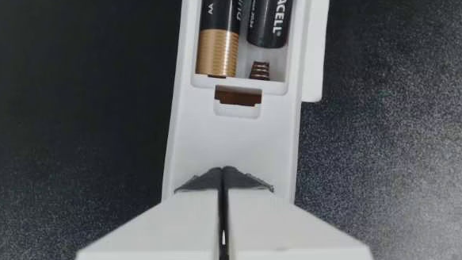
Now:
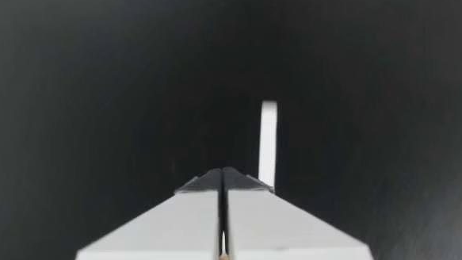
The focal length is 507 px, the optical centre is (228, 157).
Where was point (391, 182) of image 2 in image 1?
out of view
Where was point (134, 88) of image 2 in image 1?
out of view
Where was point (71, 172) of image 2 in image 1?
out of view
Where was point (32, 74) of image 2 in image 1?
out of view
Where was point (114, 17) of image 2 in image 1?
out of view
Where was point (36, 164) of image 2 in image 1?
out of view
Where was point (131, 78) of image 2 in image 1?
out of view
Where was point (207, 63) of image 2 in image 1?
out of view
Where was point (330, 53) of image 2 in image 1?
out of view
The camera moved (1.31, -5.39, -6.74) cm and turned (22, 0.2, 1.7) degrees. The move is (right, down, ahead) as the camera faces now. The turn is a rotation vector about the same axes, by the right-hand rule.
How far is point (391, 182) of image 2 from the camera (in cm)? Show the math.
In image 1: out of view, so can't triangulate
Estimated depth ≈ 28.1 cm
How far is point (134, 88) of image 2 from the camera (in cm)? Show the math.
In image 1: out of view, so can't triangulate
Estimated depth ≈ 29.6 cm
